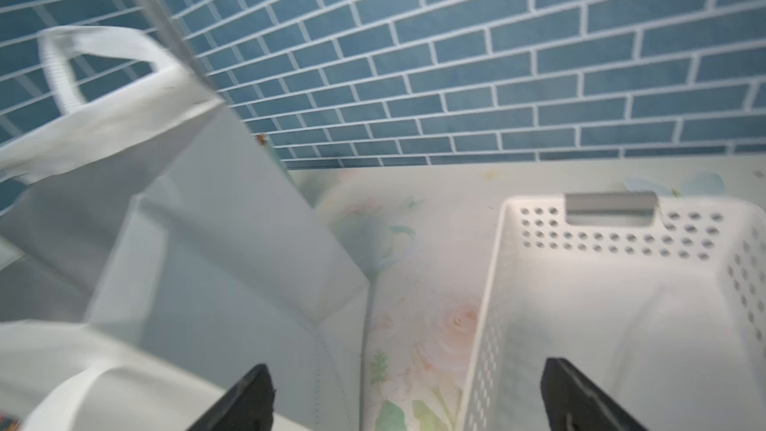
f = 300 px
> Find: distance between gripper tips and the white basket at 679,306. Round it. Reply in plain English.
Right now, the white basket at 679,306 is 34 cm from the gripper tips.
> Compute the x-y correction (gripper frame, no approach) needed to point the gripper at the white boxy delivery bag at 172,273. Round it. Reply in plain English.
To line the gripper up with the white boxy delivery bag at 172,273 in its own frame, it should move 13 cm to the left and 2 cm down.
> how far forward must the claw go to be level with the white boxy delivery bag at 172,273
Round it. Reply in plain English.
For the fingertips to be even with the white boxy delivery bag at 172,273, the arm must advance 7 cm.
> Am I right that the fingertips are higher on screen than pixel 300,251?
No.
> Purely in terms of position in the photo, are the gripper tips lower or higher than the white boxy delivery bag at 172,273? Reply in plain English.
The gripper tips are lower in the photo.
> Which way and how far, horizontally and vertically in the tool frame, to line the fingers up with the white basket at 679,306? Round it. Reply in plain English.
The alignment correction needed for the white basket at 679,306 in the gripper's frame is 27 cm to the right and 13 cm down.
